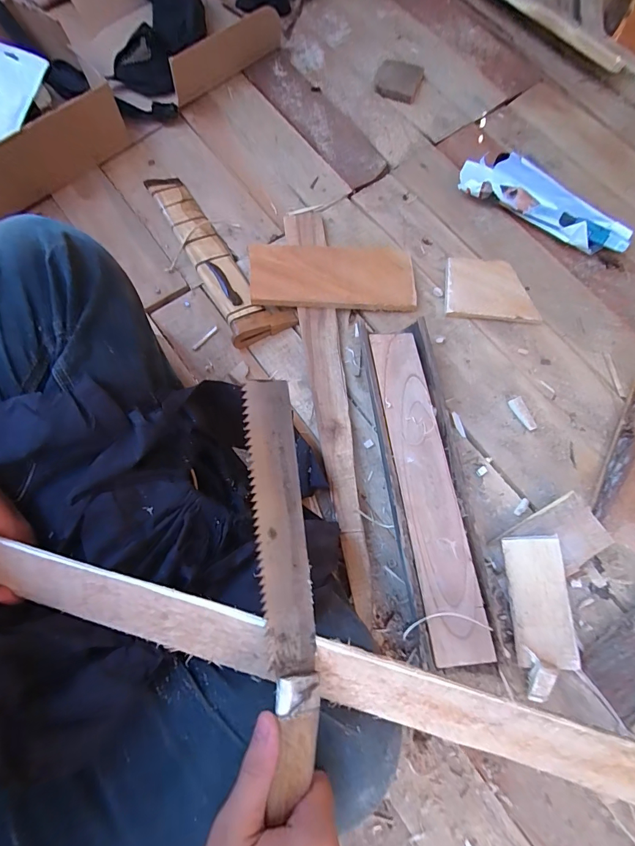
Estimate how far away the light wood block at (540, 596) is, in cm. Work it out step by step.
Opposite edges: (533, 536), (551, 666)
Physical size ≈ 14.9 cm
Apparent size = sqrt((551 - 533)^2 + (666 - 536)^2) = 131 px
Focal length ≈ 380 px
Depth = focal length * physical size / apparent size = 380 * 14.9 / 131 = 43.2 cm
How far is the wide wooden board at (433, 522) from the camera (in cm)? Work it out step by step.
Opposite edges: (395, 333), (467, 665)
Physical size ≈ 39.4 cm
Apparent size = sqrt((467 - 395)^2 + (665 - 333)^2) = 340 px
Depth = focal length * physical size / apparent size = 380 * 39.4 / 340 = 44.0 cm
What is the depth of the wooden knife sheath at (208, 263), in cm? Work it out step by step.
Opposite edges: (159, 179), (245, 316)
Physical size ≈ 24.5 cm
Apparent size = sqrt((245 - 159)^2 + (316 - 179)^2) = 162 px
Depth = focal length * physical size / apparent size = 380 * 24.5 / 162 = 57.5 cm
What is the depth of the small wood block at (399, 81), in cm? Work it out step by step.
Opposite edges: (375, 74), (420, 86)
Physical size ≈ 8.5 cm
Apparent size = sqrt((420 - 375)^2 + (86 - 74)^2) = 47 px
Depth = focal length * physical size / apparent size = 380 * 8.5 / 47 = 68.7 cm
